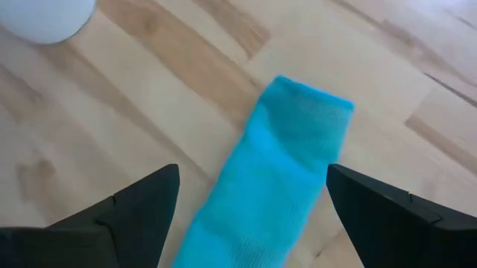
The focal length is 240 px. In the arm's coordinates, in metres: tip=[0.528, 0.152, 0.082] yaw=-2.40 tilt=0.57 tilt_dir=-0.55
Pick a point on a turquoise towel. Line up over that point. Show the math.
Turquoise towel: at (279, 167)
Spot straight below the gripper: (270, 178)
Error right in the image ≈ 0.007 m
Error up in the image ≈ 0.007 m
Image right, in the arm's axes = (cos(yaw), sin(yaw)) = (cos(-2.40), sin(-2.40)) = (-0.737, -0.675)
Image up, in the arm's axes = (-sin(yaw), cos(yaw)) = (0.675, -0.737)
Move = error right × image right + error up × image up = 0.007 × (-0.737, -0.675) + 0.007 × (0.675, -0.737) = (0.000, -0.010) m
New position = tip + move = (0.528, 0.152) + (0.000, -0.010) = (0.528, 0.142) m
Distance to move = √(0.000² + (-0.010)²) = 0.010 m
Lined up before the move (within 0.02 m)? 0.010 < 0.02, so yes
